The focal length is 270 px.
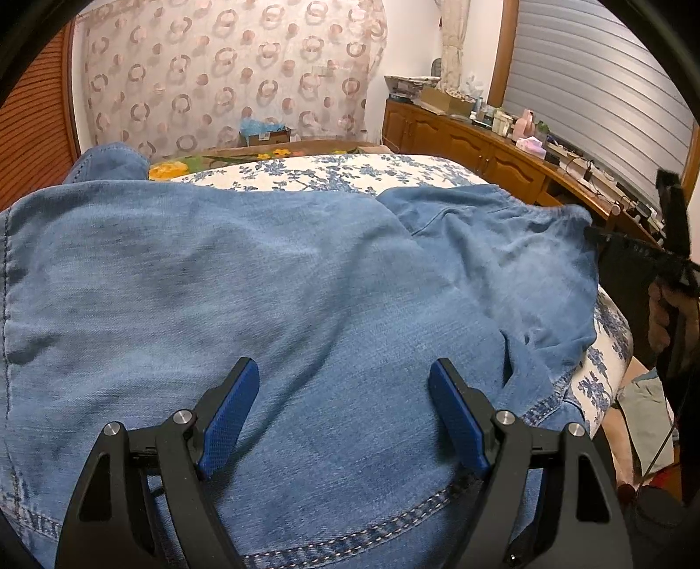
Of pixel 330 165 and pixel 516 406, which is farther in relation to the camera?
pixel 330 165

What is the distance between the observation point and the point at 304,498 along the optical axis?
7.0 cm

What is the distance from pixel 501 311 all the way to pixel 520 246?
0.119m

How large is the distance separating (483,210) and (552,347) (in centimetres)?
19.9

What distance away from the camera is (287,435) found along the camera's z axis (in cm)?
8.9

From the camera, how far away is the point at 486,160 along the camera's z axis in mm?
1188

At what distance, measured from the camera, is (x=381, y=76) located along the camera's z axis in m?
1.594

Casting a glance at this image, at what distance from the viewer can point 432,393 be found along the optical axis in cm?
10.1

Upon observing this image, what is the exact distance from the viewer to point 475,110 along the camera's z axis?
1365 millimetres

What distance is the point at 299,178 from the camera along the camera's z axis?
0.314m

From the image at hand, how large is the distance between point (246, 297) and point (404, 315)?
3.03 inches

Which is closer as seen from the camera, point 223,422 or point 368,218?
point 223,422

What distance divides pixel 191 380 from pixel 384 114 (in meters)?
2.246

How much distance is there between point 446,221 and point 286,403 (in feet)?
0.750

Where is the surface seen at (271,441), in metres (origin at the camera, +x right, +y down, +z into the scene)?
(-0.029, 0.058, 0.086)

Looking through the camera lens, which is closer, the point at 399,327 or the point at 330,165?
the point at 399,327

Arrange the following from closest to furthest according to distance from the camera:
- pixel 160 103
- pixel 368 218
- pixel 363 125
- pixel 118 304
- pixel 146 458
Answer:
pixel 146 458 < pixel 118 304 < pixel 368 218 < pixel 160 103 < pixel 363 125

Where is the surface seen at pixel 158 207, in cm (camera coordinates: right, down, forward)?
(-10.5, -4.3, 11.8)

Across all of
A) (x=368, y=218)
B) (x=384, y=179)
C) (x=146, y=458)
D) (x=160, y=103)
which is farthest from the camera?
(x=160, y=103)

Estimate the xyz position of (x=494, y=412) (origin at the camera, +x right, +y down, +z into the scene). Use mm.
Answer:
(46, 40, 70)

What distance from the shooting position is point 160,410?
7.5cm

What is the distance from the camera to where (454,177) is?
38.8 cm

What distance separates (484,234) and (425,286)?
6.03 inches
